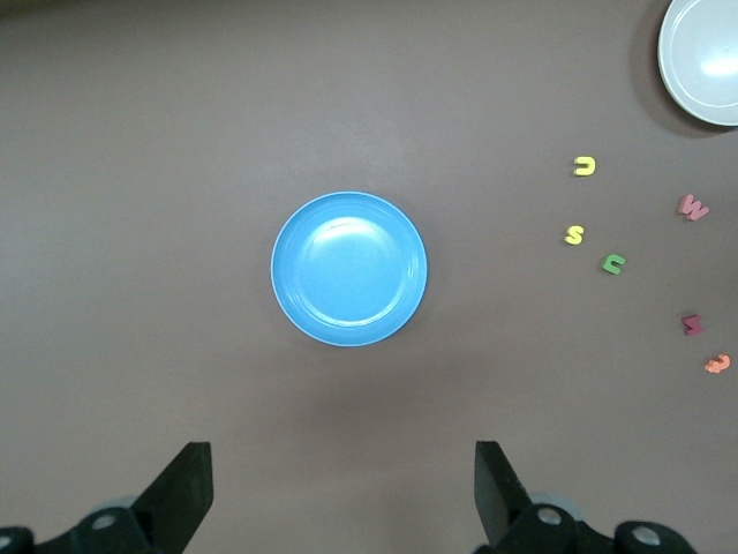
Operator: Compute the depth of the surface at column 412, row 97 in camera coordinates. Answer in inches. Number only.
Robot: 22.3
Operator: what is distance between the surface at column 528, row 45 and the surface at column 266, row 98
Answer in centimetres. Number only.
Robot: 33.8
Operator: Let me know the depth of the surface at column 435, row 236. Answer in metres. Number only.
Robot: 0.587
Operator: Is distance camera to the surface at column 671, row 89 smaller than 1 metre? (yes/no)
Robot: Yes
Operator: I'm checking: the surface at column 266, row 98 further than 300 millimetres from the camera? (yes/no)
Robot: Yes
